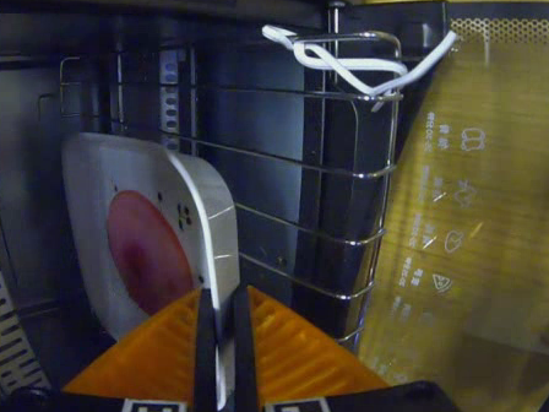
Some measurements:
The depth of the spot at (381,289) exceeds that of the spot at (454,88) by 0.038m.
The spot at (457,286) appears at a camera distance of 0.156m.
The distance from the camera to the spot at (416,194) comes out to 0.157m.
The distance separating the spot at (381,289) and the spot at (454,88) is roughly 0.105m.
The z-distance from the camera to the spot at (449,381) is 0.167m.
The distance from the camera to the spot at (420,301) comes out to 0.167m.
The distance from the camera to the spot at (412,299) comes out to 0.169m.
